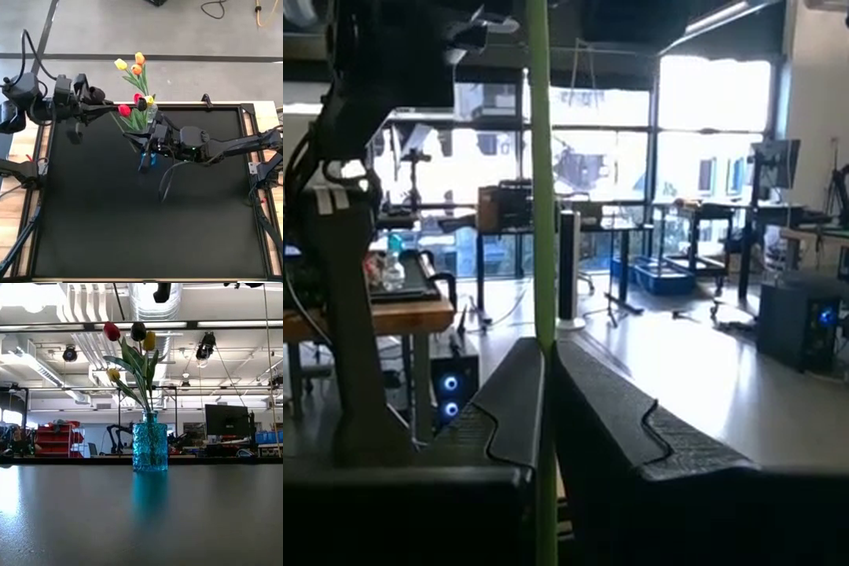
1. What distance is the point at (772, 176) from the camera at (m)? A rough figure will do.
around 3.9 metres
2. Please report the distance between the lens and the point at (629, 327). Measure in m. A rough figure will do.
around 4.1 metres
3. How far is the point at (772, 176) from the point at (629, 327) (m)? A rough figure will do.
around 1.5 metres
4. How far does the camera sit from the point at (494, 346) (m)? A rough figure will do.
around 3.6 metres
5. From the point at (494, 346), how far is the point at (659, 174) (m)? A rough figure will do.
around 2.8 metres
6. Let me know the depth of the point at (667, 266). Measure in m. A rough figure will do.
around 5.3 metres
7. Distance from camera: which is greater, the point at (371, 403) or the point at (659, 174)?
the point at (659, 174)
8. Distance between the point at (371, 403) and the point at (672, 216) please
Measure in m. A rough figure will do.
around 5.1 metres
